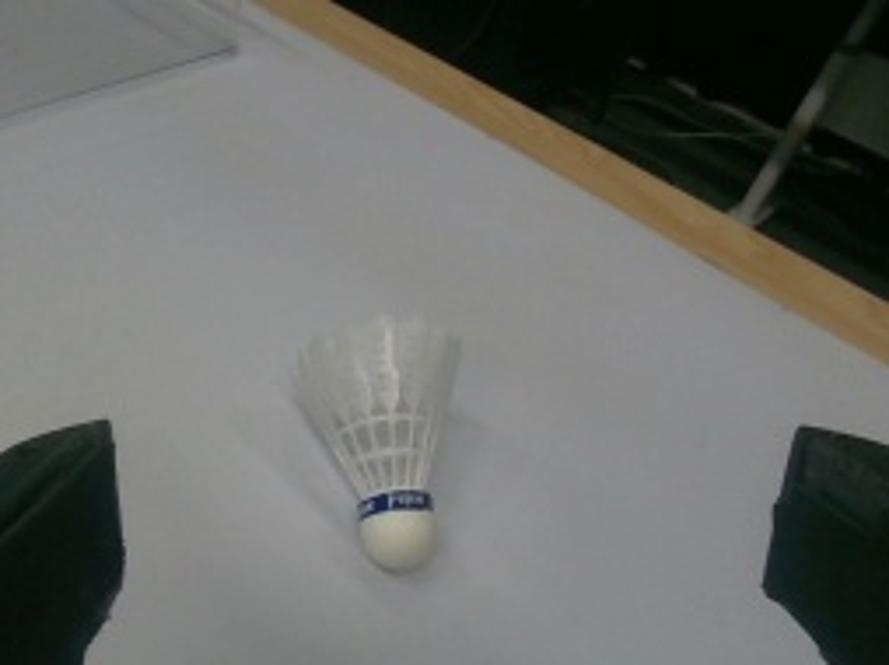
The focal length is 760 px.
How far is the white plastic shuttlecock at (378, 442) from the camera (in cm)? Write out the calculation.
True size ~ 8.0 cm
Endpoints: (378, 320), (378, 561)
Size in pixels = 561 - 320 = 241 px
Distance = focal length * true size / size in pixels = 760 * 8.0 / 241 = 25.2 cm
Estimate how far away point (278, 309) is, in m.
0.341
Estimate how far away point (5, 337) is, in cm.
30.4
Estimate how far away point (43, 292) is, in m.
0.324
